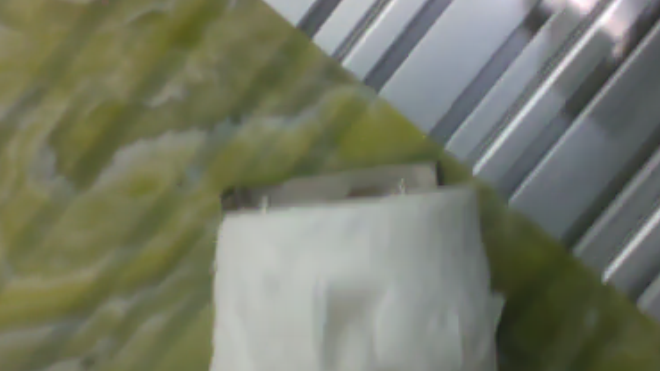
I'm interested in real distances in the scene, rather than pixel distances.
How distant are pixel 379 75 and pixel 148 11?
0.109m

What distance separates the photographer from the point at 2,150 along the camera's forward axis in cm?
38.3

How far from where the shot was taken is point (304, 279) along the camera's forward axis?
26.1 centimetres

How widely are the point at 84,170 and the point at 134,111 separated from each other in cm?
3.6

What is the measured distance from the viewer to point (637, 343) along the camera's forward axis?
37.0cm

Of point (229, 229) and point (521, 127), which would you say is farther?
point (521, 127)

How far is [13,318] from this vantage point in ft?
1.272

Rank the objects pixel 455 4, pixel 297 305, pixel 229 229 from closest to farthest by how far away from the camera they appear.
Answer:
1. pixel 297 305
2. pixel 229 229
3. pixel 455 4

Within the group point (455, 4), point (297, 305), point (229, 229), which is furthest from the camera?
point (455, 4)

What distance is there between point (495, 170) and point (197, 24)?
152mm

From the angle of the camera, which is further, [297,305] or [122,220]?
[122,220]

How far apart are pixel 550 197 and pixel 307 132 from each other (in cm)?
11.6

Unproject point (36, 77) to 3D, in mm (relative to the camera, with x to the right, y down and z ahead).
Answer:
(-134, -49, 379)

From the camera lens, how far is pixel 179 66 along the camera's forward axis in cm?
37.5

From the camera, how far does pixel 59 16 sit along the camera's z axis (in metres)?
0.377

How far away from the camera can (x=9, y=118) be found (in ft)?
1.252

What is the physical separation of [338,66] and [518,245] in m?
0.117

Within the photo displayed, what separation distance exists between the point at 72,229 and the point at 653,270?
0.891ft

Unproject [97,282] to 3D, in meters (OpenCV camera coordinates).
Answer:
(-0.109, 0.046, 0.384)

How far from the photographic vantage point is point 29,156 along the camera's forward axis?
0.382m

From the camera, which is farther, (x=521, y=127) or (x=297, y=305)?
(x=521, y=127)

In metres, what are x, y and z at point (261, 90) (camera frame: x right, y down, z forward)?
(-0.031, -0.044, 0.373)

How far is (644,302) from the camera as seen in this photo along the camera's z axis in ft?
1.212
